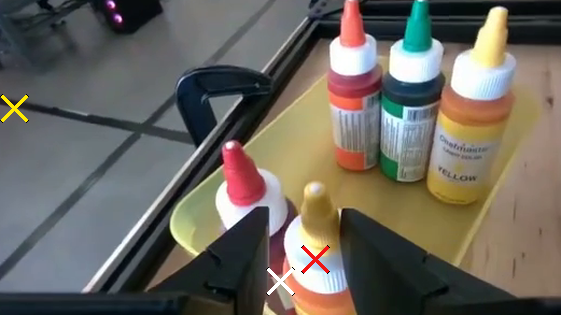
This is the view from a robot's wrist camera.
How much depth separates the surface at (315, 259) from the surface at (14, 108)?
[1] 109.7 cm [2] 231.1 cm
[2] 231.1 cm
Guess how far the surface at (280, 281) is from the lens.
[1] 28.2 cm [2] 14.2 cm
[2] 14.2 cm
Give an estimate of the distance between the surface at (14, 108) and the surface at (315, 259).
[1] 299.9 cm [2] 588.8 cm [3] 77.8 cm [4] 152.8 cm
[1] 299.9 cm
